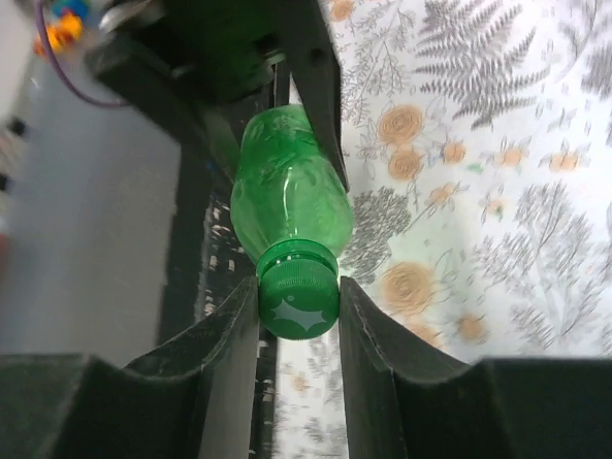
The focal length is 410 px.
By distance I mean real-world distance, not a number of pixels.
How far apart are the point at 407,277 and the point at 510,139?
13.2 cm

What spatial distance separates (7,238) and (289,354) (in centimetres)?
52.2

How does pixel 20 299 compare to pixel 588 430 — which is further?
pixel 20 299

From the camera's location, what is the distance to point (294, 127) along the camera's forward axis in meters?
0.211

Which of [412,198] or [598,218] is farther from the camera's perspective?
[412,198]

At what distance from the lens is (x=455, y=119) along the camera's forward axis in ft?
1.104

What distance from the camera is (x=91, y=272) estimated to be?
482 mm

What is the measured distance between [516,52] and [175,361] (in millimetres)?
367

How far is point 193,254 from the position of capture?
0.416 metres

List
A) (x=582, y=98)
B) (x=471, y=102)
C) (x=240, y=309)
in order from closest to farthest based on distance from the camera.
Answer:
1. (x=240, y=309)
2. (x=582, y=98)
3. (x=471, y=102)

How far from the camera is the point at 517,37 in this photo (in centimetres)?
33.6

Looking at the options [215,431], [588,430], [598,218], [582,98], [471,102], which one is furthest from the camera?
[471,102]

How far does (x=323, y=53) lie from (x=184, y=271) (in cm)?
29.5

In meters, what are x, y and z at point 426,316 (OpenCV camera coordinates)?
(0.087, 0.062, 0.291)

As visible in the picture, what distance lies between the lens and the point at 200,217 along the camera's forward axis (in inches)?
16.95

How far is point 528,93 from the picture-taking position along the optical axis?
1.035 feet

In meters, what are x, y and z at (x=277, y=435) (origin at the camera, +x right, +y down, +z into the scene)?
(-0.022, 0.160, 0.310)

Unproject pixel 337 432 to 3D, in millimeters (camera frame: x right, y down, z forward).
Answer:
(23, 147, 290)

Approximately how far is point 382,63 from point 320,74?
234 mm

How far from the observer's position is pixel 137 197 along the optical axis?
49.2 centimetres

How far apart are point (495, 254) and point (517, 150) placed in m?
0.083

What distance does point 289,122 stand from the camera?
21.8cm
